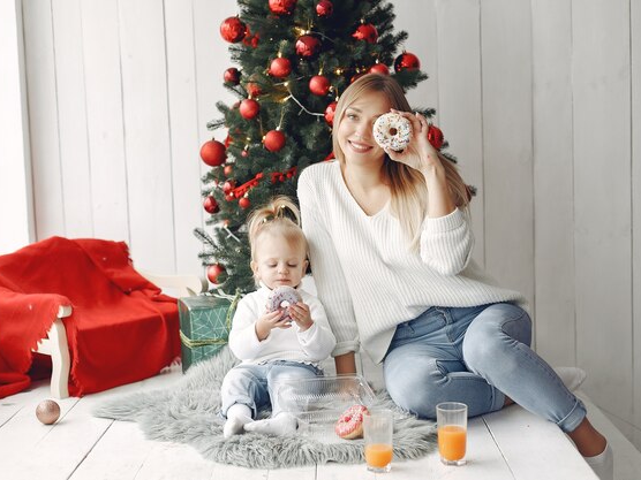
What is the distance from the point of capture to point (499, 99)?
3.46m

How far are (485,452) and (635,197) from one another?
1708 mm

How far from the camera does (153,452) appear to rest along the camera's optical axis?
220cm

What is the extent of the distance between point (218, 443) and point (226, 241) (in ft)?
2.91

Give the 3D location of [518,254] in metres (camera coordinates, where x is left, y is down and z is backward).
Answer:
(-0.78, 0.06, -3.54)

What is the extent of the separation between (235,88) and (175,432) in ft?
4.13

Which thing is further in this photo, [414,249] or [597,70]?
[597,70]

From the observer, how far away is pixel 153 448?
224 cm

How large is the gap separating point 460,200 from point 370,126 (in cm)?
33

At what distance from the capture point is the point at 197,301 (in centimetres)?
292

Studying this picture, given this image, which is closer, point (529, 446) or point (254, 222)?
point (529, 446)

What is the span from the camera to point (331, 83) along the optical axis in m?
2.74

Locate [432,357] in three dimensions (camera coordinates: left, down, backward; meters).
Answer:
(-0.31, 0.32, -2.44)

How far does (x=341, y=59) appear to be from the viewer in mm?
2745

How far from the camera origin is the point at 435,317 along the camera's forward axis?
8.32 ft

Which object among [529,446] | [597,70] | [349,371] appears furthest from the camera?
[597,70]

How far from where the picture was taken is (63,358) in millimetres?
2740

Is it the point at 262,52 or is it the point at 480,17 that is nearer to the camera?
the point at 262,52

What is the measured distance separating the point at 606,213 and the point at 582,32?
70cm

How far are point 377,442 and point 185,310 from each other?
1.07 m

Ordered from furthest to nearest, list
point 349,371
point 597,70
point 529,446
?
point 597,70, point 349,371, point 529,446

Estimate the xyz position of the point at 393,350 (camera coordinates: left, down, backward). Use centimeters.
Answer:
(-21, 32, -257)

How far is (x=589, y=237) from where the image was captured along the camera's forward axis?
11.5 feet
